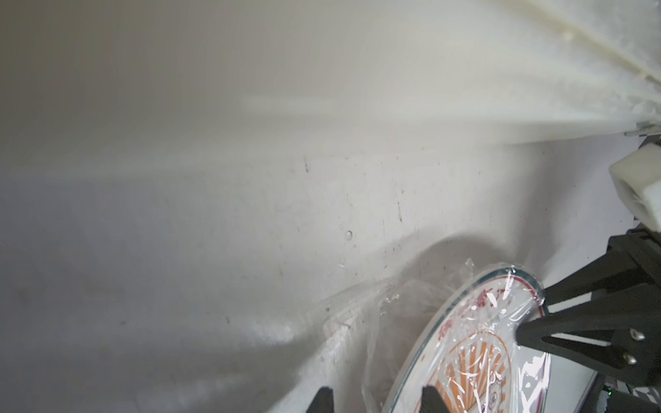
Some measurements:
Check if the point at (223, 212) is closer to camera than the point at (44, 240).
nope
Of the point at (501, 317) and the point at (78, 285), which has the smaller depth?
In this photo, of the point at (501, 317) and the point at (78, 285), the one closer to the camera is the point at (78, 285).
What depth would a depth sensor at the camera report for the point at (212, 336)?
In camera coordinates, the point at (212, 336) has a depth of 87 millimeters.
distance camera the point at (141, 237)
From where the picture was taken, the point at (141, 237) is about 75 millimeters away.
is the point at (537, 291) closer than 400 millimeters to the camera
yep
How far would I have to move to get from the point at (501, 317) to the point at (141, 237) in a straight line?
The segment joining the point at (501, 317) and the point at (141, 237) has a length of 197 millimeters.
